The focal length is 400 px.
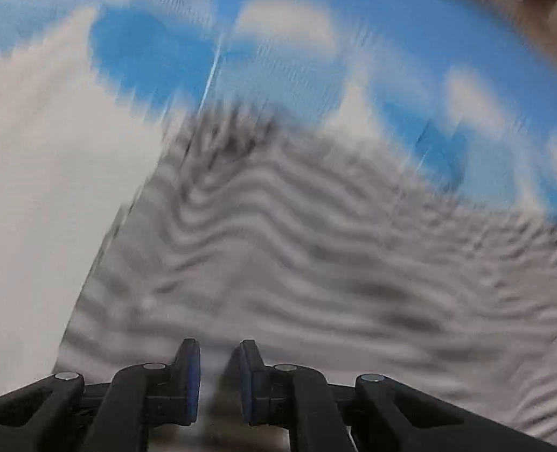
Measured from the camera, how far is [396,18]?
0.596 metres

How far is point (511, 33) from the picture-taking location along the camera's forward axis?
96.7 cm

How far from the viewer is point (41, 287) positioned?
0.195 m

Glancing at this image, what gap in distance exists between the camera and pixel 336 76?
16.42 inches

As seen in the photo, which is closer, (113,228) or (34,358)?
(34,358)

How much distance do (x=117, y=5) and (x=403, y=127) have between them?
0.330m

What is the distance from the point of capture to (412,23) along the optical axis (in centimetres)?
61.0

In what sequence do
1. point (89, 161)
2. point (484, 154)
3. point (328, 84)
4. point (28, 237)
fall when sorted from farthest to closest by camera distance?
point (484, 154), point (328, 84), point (89, 161), point (28, 237)

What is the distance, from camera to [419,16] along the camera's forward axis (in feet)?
2.124

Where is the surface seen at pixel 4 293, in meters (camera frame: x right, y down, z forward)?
(-0.153, 0.037, 0.184)

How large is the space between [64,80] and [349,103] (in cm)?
27.5

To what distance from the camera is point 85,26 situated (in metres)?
0.313

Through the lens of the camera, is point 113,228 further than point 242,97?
No

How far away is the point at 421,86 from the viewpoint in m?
0.491

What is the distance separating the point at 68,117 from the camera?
0.257 metres

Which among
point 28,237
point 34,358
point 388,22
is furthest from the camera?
point 388,22

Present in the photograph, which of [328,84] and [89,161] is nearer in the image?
[89,161]

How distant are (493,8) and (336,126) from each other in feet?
3.774

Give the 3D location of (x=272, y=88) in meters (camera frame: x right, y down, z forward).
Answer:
(-0.003, -0.129, 0.362)

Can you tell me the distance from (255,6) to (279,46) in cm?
8.3

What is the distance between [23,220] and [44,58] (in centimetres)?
16.2

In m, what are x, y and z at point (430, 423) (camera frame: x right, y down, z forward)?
(0.035, 0.042, 0.076)

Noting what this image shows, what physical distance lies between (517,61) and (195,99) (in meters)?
0.892
